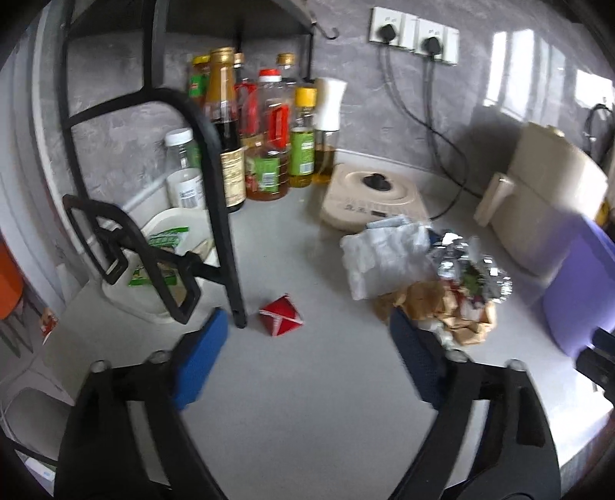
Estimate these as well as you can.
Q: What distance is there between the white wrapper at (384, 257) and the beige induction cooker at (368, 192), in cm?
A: 18.2
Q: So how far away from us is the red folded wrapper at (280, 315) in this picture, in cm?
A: 22.1
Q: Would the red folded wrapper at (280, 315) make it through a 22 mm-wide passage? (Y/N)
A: N
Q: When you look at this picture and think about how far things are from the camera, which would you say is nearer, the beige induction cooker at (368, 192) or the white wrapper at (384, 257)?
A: white wrapper
